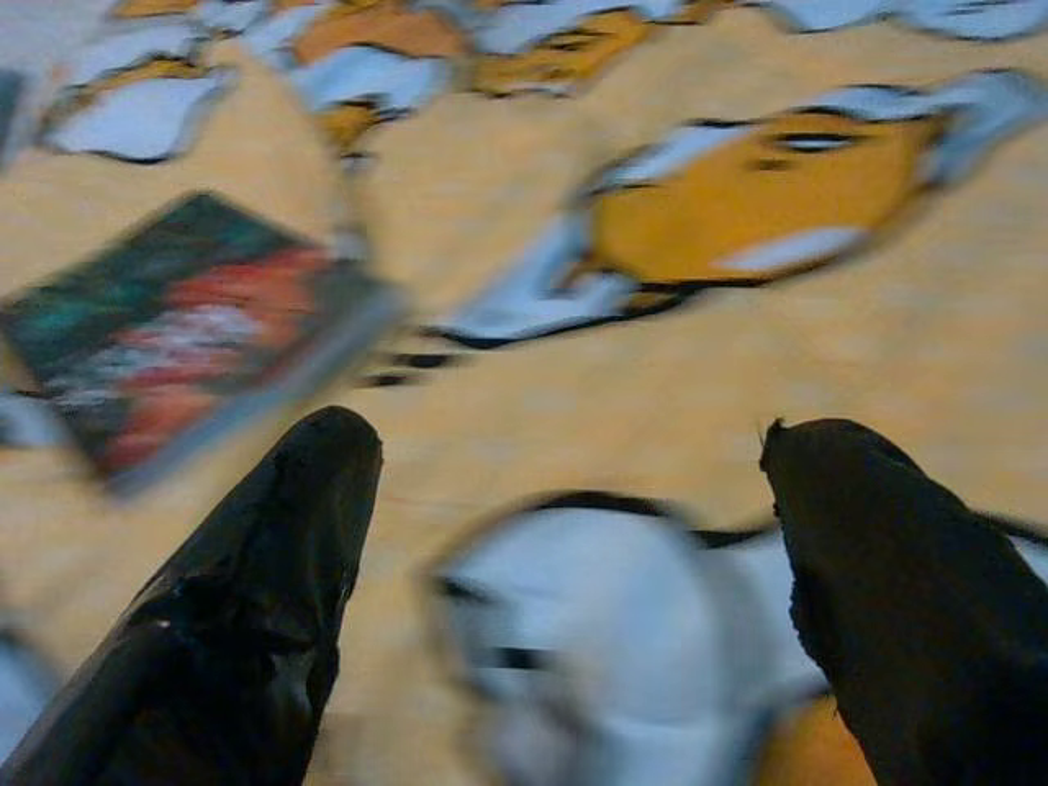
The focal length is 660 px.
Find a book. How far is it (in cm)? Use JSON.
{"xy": [208, 318], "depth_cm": 28.4}
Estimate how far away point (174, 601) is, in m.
0.061
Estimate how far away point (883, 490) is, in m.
0.078
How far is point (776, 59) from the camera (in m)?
0.347
